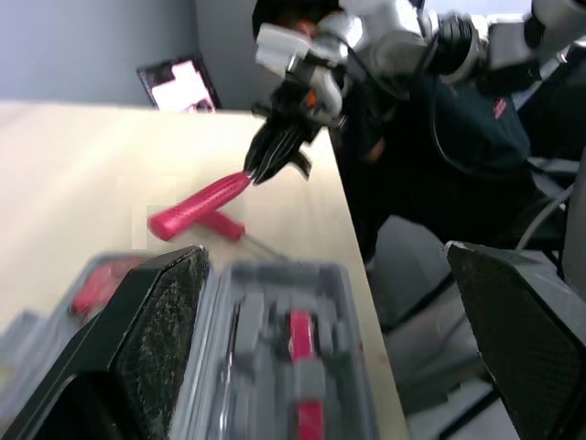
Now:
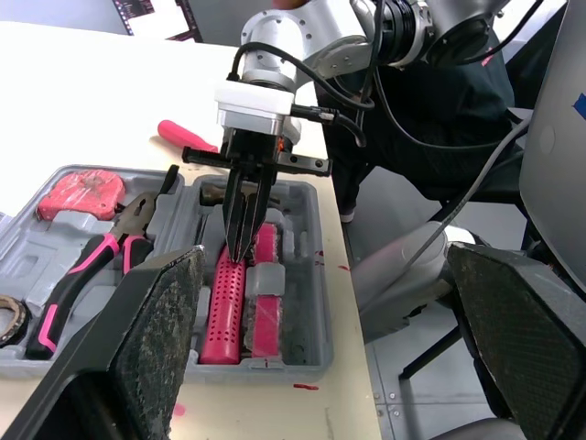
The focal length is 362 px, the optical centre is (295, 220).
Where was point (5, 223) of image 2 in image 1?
[40, 327]
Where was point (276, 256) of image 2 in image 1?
[314, 351]
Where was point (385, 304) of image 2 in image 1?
[422, 381]
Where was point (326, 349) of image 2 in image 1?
out of view
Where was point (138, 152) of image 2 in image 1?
hidden
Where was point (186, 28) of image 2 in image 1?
[205, 94]
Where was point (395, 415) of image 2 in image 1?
out of view
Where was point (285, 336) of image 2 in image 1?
out of view
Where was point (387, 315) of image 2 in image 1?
[425, 391]
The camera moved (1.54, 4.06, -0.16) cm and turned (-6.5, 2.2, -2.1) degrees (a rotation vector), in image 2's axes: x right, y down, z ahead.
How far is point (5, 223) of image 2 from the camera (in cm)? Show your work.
In image 1: (40, 327)
Lens distortion: small
Corrected for the turn = (40, 327) rotated by (6.5, -2.2, 2.1) degrees = (22, 276)
Shift in y = 276 - 223 = 53 px
Pixels from centre = 276 - 220 = 56 px
Depth = (focal length · move down - pixels from centre · move ahead) / shift = (362 · 4.06 - 56 · (-0.16)) / 53 = (1469.72 - (-8.96)) / 53 = 1478.68 / 53 = 27.9 cm
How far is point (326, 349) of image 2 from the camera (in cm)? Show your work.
In image 1: out of view, so can't triangulate
Depth by eye ≈ 22.9 cm
